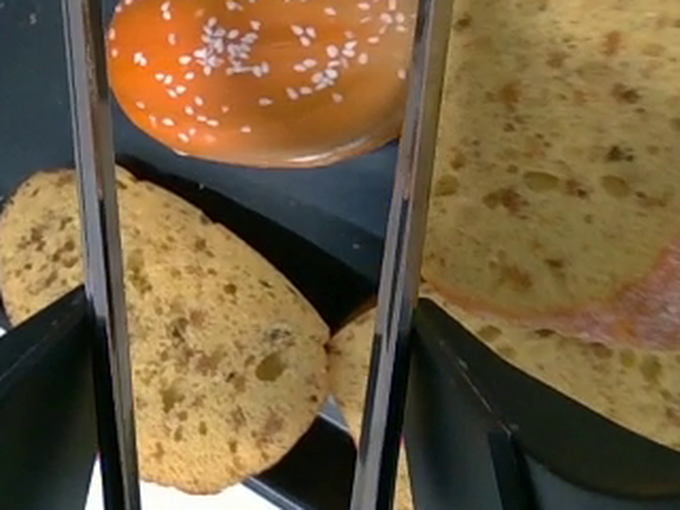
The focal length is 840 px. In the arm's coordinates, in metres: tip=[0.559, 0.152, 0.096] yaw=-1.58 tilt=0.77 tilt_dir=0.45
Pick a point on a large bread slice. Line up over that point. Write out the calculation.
Large bread slice: at (226, 338)
Where the gripper would land: (373, 227)
Gap right in the image: about -0.027 m
Gap up in the image: about -0.023 m
Image right, in the arm's axes = (cos(yaw), sin(yaw)) = (cos(-1.58), sin(-1.58)) = (-0.009, -1.000)
Image up, in the arm's axes = (-sin(yaw), cos(yaw)) = (1.000, -0.009)
Move = gap right * image right + gap up * image up = -0.027 * (-0.009, -1.000) + (-0.023) * (1.000, -0.009) = (-0.023, 0.027) m
New position = tip + move = (0.559, 0.152) + (-0.023, 0.027) = (0.536, 0.179) m
Length of the move = sqrt((-0.023)^2 + 0.027^2) = 0.035 m
Lined up before moving (within 0.02 m)? 0.035 >= 0.02, so no
